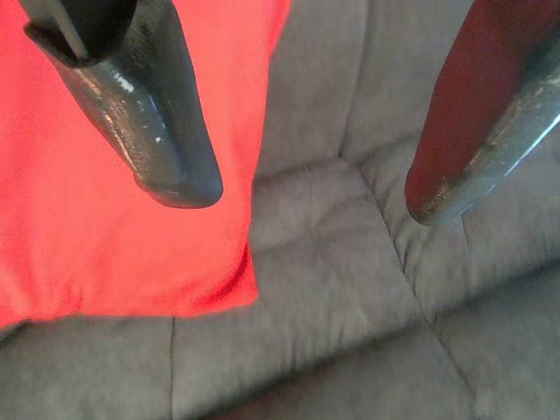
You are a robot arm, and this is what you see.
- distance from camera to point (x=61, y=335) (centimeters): 47.1
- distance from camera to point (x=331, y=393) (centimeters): 47.9
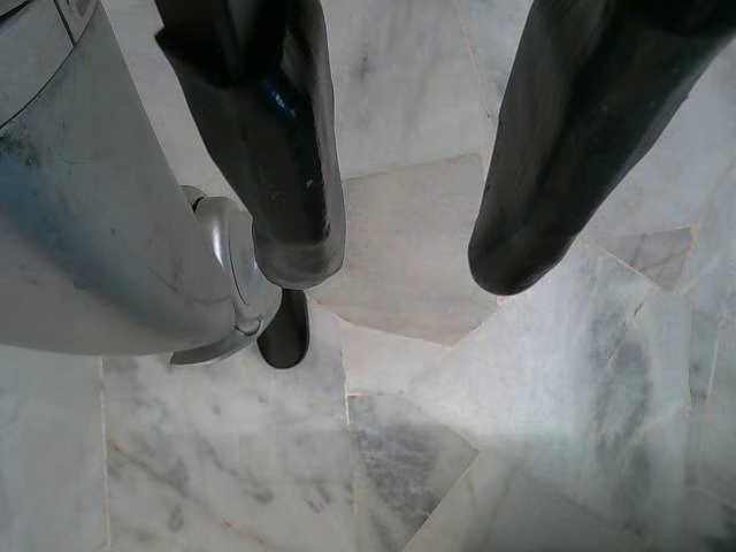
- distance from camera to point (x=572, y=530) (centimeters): 60.3
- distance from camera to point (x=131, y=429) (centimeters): 57.6
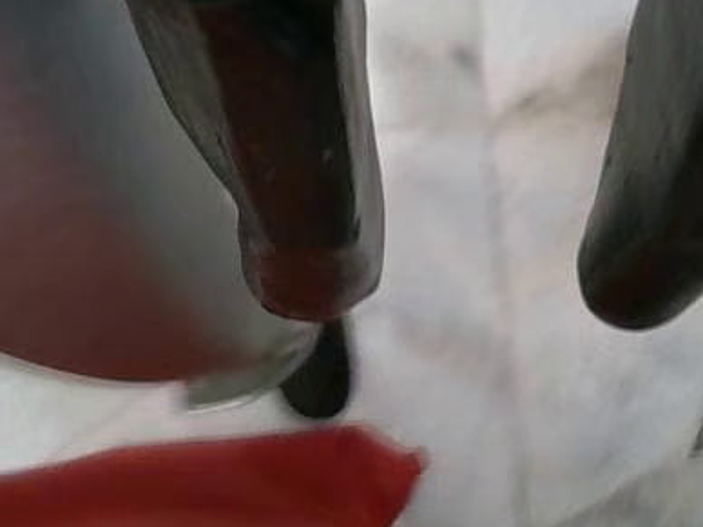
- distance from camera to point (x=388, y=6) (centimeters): 64.7
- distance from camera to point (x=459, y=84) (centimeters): 62.8
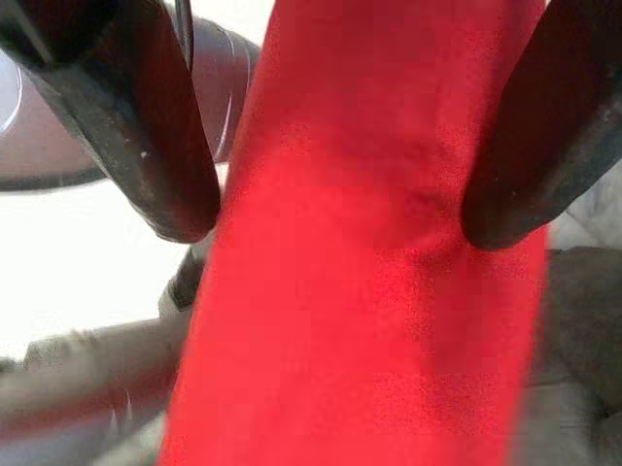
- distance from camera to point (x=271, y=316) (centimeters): 8.5
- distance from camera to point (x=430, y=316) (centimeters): 8.9
